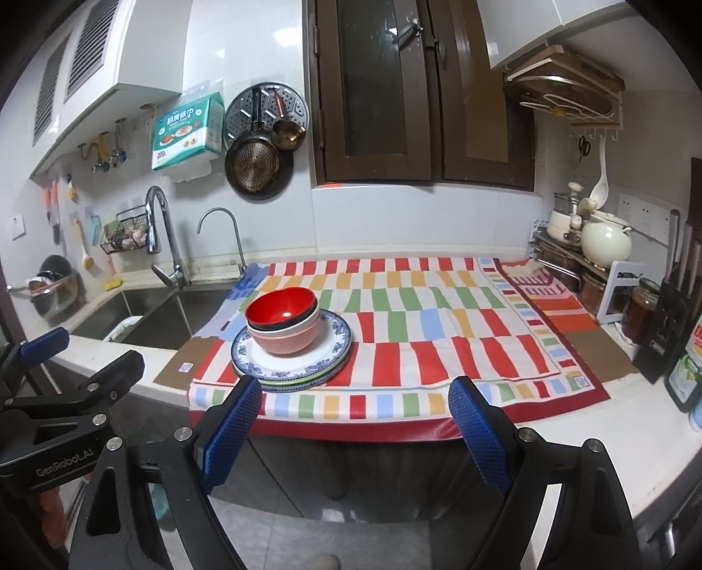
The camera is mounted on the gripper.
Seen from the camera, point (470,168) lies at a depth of 70.3cm.
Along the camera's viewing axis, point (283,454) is 43.0cm out.
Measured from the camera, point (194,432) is 6.6cm away.
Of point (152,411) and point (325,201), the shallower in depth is point (152,411).
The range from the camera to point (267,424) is 34.6cm.
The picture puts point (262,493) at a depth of 59.4cm.
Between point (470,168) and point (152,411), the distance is 103.1cm.
